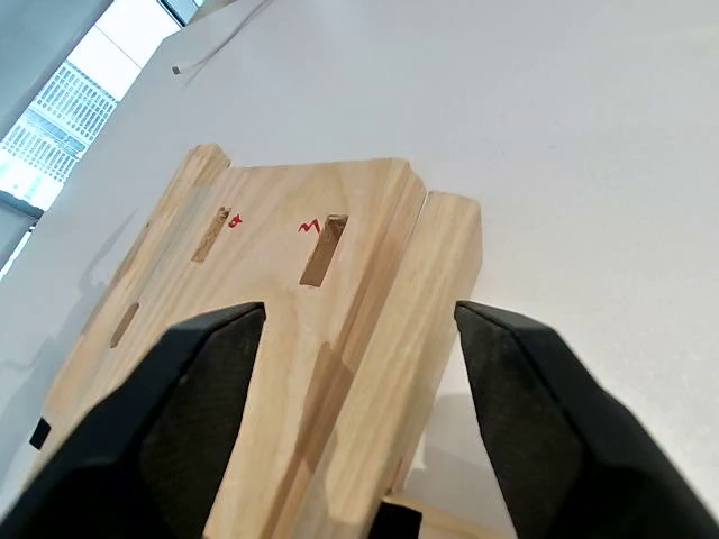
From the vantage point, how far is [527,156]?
155 mm

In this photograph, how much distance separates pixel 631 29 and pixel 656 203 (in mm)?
96

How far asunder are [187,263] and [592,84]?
0.737 ft

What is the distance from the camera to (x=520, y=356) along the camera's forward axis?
0.218 ft

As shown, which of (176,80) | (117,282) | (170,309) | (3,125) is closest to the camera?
(170,309)

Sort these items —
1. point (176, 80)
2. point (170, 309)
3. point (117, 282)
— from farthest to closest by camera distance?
point (176, 80)
point (117, 282)
point (170, 309)

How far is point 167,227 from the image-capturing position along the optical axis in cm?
23.4

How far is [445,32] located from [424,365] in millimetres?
213

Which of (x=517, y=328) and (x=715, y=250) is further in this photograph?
(x=715, y=250)

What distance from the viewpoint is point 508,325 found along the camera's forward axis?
7.4 centimetres

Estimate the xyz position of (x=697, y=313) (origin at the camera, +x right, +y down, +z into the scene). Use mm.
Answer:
(107, 8, 107)

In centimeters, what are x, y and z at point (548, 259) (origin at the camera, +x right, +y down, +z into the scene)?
(7.5, -1.1, 13.4)

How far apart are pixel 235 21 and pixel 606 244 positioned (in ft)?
1.602

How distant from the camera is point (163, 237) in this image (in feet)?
0.754

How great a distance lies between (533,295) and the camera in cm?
13.1

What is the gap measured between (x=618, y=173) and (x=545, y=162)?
2.8 centimetres

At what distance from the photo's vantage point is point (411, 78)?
0.697ft

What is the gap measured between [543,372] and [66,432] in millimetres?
229

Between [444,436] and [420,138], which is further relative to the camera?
[420,138]

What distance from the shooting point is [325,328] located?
0.430 ft

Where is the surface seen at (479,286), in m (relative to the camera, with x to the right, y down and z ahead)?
(0.050, -0.001, 0.142)

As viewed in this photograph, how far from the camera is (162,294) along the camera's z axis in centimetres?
19.8

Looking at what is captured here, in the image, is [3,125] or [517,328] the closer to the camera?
[517,328]
